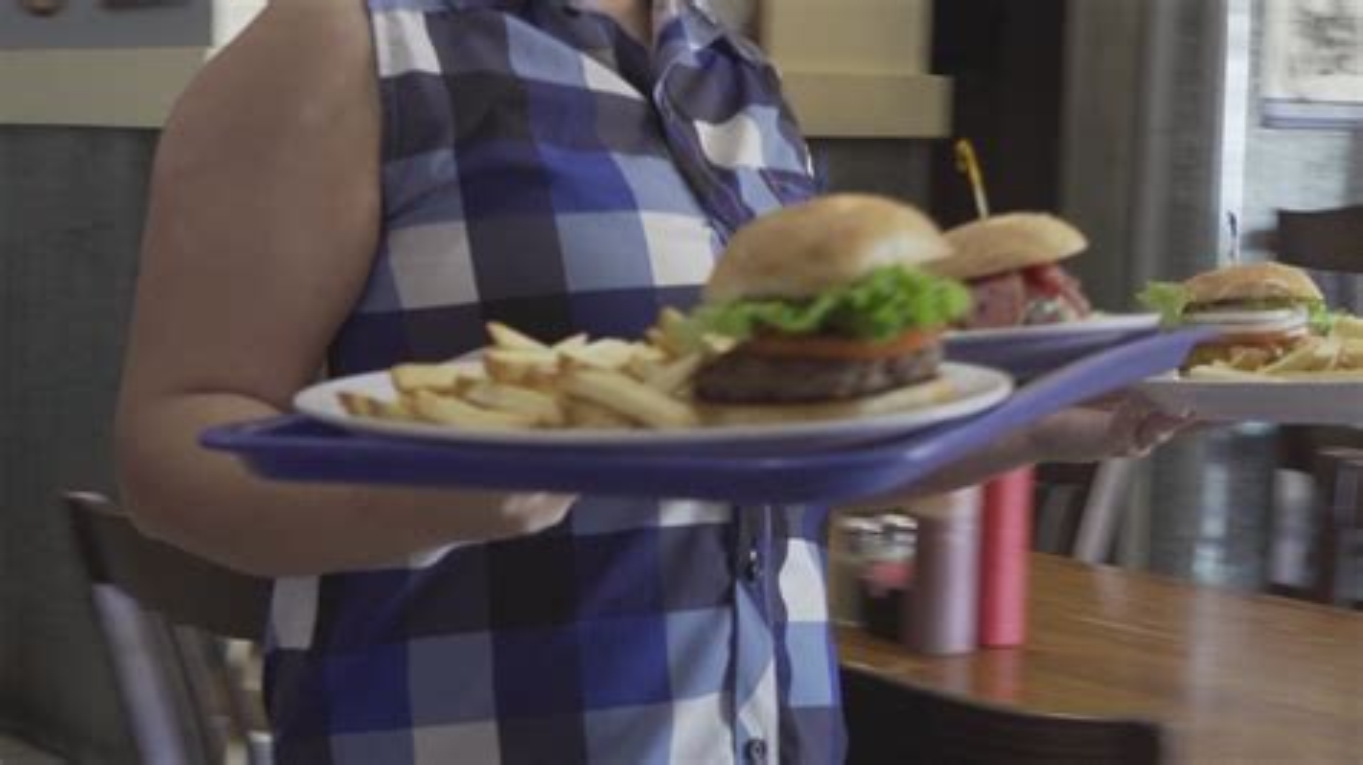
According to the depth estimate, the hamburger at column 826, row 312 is 1.60 m from the camera.
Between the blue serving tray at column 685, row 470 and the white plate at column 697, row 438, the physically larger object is the blue serving tray.
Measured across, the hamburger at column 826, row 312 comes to 0.12 m.
